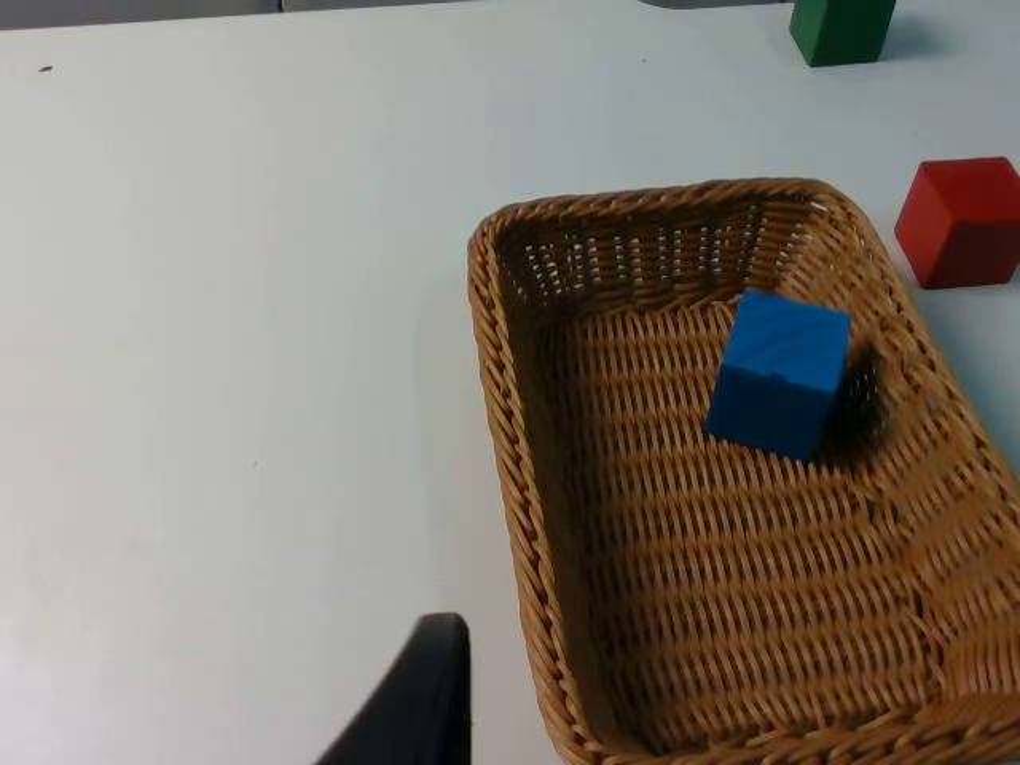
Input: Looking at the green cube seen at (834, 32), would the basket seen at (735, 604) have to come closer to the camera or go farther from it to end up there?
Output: farther
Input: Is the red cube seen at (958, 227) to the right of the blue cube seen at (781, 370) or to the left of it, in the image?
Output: right
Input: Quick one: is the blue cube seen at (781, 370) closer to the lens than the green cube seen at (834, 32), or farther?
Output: closer
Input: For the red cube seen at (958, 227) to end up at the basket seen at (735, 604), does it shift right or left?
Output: left
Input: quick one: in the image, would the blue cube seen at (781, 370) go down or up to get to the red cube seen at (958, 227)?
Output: up
